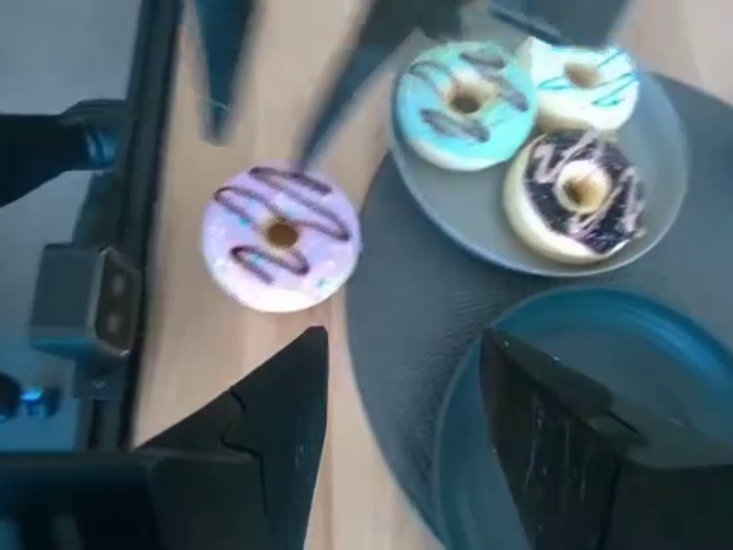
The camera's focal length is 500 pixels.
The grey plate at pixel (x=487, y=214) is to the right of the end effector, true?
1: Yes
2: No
1: Yes

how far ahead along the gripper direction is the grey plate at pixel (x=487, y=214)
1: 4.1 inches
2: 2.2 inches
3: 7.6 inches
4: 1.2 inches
3: 7.6 inches

